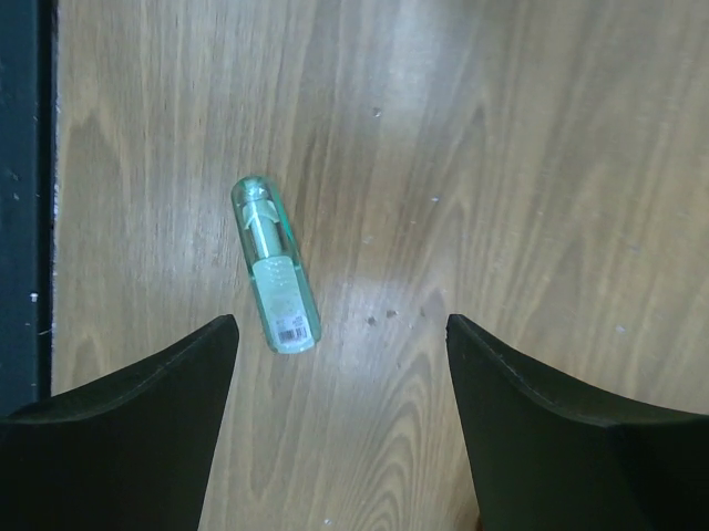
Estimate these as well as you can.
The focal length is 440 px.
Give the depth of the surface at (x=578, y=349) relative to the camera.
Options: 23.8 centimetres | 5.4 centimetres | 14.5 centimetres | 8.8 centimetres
23.8 centimetres
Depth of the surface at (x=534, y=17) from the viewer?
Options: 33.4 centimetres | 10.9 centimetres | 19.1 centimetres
19.1 centimetres
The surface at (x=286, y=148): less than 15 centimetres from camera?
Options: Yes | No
No
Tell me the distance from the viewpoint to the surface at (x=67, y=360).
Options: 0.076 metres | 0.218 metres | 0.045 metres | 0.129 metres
0.218 metres
